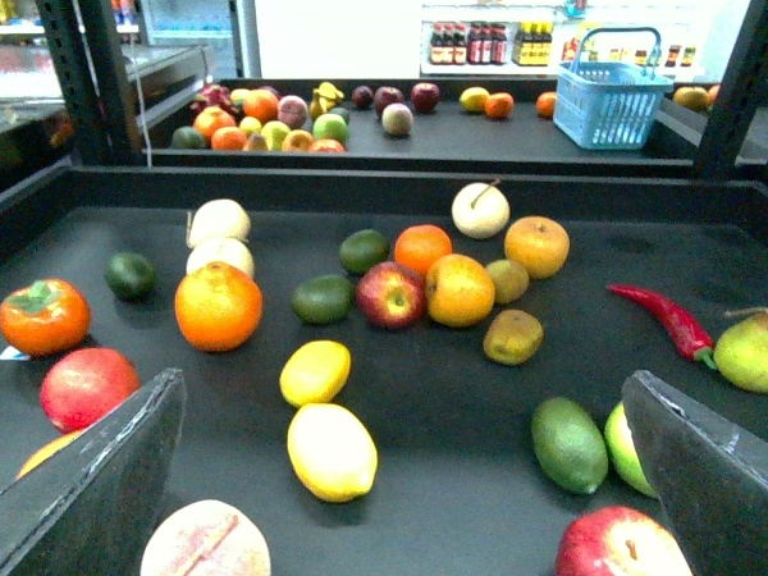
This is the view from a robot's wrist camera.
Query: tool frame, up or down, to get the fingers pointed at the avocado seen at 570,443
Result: down
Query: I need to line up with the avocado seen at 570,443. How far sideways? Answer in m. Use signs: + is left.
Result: -0.175
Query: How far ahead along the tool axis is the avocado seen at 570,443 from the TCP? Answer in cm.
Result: 23.4
